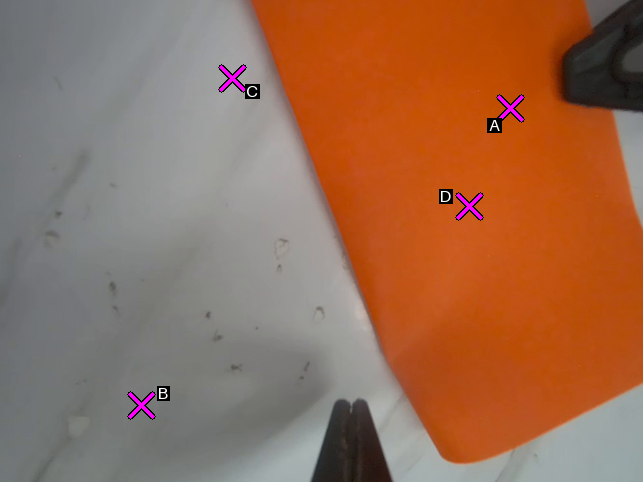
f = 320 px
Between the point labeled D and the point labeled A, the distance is 32 mm.
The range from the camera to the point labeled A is 100 mm.
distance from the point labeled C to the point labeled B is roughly 93 mm
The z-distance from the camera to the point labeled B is 103 mm.
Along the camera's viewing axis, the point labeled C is 90 mm out.
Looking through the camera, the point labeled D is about 103 mm away.
